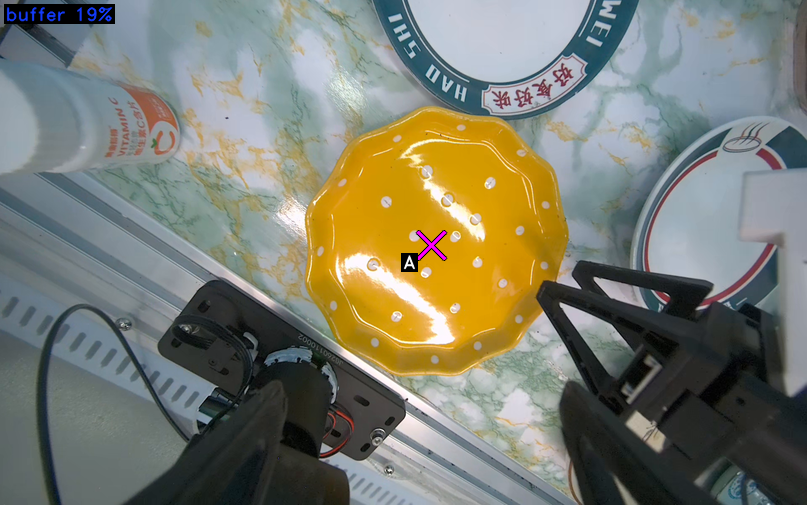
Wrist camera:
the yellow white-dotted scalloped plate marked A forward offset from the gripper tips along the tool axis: 5 inches
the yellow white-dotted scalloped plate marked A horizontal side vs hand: Right
